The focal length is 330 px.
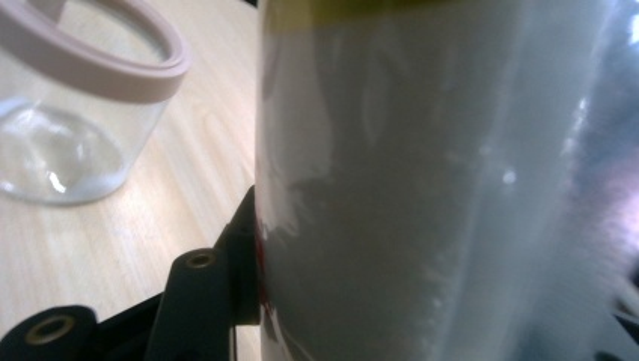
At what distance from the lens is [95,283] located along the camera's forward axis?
0.156 m

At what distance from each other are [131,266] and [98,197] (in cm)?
4.6

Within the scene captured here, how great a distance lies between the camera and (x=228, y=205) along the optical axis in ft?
0.821

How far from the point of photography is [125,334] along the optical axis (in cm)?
6.0

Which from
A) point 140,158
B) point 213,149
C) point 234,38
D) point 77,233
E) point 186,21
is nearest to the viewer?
point 77,233

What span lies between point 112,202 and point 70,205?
20 millimetres

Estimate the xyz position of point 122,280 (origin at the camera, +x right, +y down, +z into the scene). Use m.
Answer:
(-0.099, 0.051, 0.165)

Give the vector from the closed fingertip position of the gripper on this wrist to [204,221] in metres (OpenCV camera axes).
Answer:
(-0.087, 0.022, 0.111)

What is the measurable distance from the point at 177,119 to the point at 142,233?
0.123 metres

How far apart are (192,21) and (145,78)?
35.1 centimetres

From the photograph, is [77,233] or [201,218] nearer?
[77,233]

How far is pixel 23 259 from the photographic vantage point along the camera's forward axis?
144mm

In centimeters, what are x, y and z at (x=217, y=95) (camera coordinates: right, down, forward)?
(-10.7, -9.0, 34.8)

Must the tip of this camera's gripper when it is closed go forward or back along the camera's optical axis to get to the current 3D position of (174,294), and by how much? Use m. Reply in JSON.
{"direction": "back", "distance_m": 0.054}

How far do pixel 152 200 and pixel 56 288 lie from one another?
0.073 metres

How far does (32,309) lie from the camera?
0.135 meters

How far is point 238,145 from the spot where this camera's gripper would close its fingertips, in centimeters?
22.1

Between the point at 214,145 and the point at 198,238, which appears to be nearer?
the point at 198,238

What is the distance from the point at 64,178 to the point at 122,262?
2.28 inches

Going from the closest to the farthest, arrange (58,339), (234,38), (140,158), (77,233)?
(58,339), (77,233), (140,158), (234,38)

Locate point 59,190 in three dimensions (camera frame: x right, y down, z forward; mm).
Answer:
(-138, 5, 172)

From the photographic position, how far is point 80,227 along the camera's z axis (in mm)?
168

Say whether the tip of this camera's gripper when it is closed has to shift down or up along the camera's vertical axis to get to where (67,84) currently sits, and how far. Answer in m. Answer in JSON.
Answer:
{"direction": "up", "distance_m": 0.042}

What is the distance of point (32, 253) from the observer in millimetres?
147

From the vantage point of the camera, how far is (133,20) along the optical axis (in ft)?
0.546

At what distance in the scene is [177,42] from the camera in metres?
0.166

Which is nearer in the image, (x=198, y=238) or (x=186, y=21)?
(x=198, y=238)
